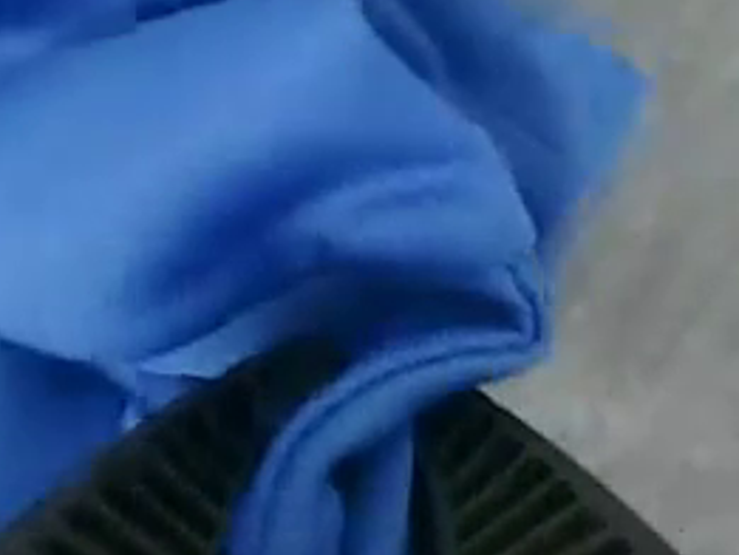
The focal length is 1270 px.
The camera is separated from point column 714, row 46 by 175 mm.
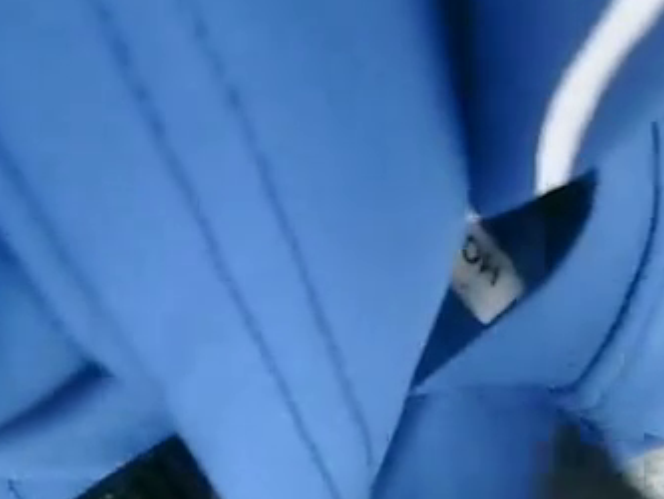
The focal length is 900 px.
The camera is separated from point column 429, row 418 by 126 mm.
